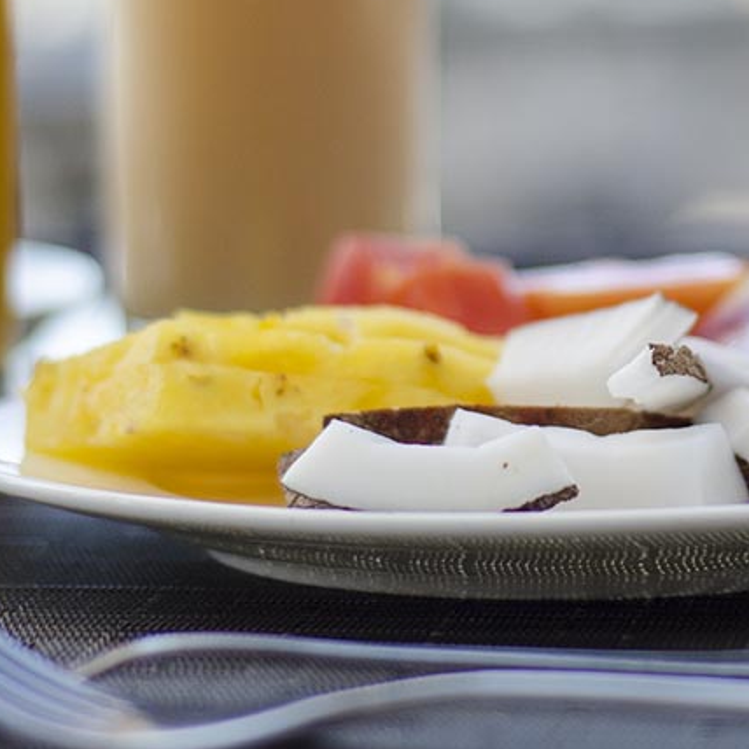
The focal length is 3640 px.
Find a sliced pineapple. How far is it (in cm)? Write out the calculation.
Position in the image: (245, 391)
Endpoints: (30, 429), (499, 345)
Apparent size = √((499 − 30)² + (429 − 345)²) = 476 px
Actual size ≈ 6.9 cm
Depth = focal length × actual size / apparent size = 3640 × 6.9 / 476 = 52.8 cm
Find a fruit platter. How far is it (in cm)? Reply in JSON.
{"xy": [583, 429], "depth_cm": 51.1}
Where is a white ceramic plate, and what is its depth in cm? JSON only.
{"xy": [665, 553], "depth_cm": 49.2}
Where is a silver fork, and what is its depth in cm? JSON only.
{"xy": [132, 734], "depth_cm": 43.7}
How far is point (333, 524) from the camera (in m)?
0.48
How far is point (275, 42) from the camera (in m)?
0.70
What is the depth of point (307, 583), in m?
0.52
